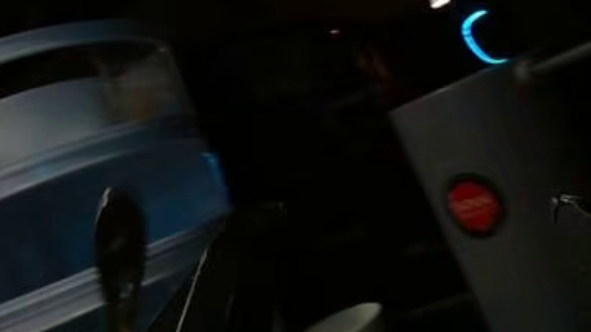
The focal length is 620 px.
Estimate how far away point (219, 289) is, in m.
0.078
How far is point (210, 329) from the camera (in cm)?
7.3
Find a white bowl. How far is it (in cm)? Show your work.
Location: (28, 122)
Opposite edges: (27, 91), (46, 148)
Apparent span = sqrt((46 - 27)^2 + (148 - 91)^2) = 60 px
True span ≈ 5.2 cm
Distance from the camera = focal length * true span / apparent span = 620 * 5.2 / 60 = 53.7 cm
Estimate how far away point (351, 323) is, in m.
0.586
